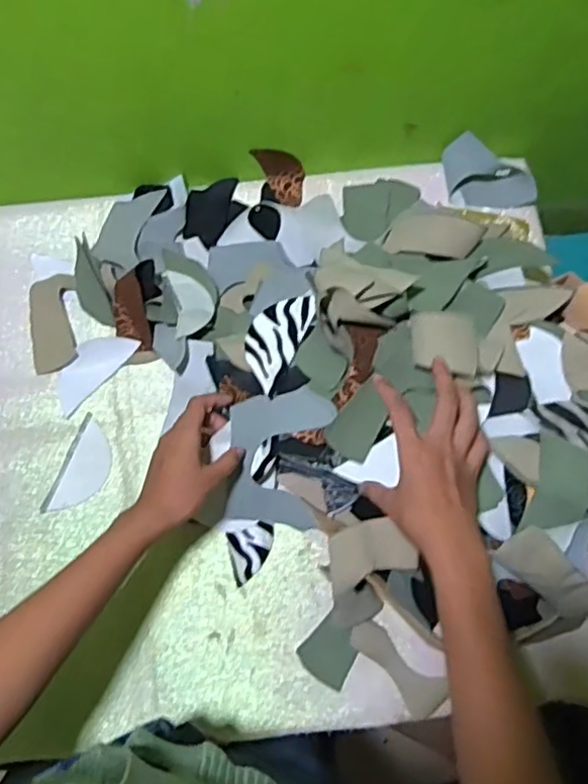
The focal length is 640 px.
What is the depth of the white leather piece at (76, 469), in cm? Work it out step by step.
Edges: (91, 415), (45, 512)
True span ≈ 11.5 cm
Span in the image = √((91 - 45)² + (512 - 415)²) = 107 px
Distance = focal length × true span / span in the image = 640 × 11.5 / 107 = 68.8 cm
